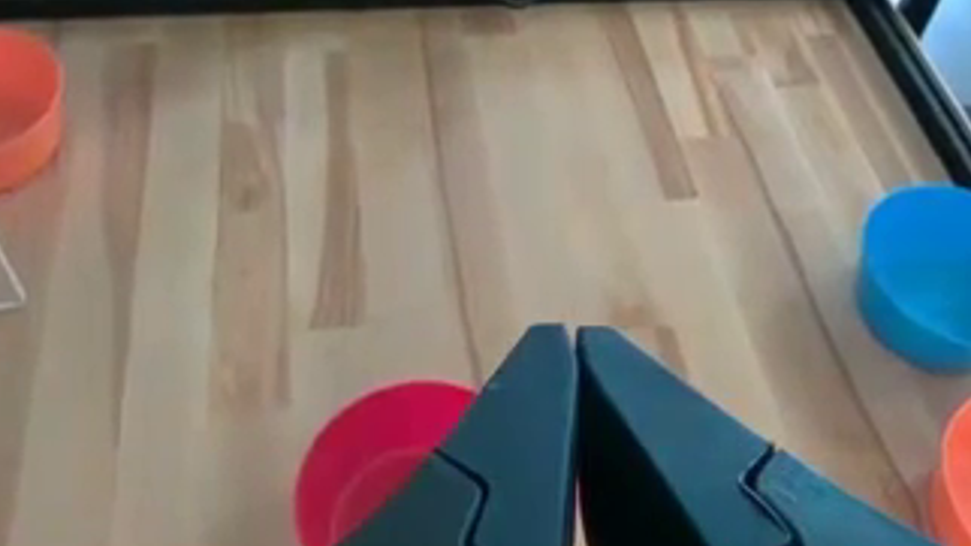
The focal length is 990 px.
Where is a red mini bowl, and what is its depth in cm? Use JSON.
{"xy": [381, 432], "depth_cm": 49.2}
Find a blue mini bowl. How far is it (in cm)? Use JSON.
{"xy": [960, 282], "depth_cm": 60.3}
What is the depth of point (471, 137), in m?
0.67
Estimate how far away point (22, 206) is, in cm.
59.3
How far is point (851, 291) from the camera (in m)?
0.61
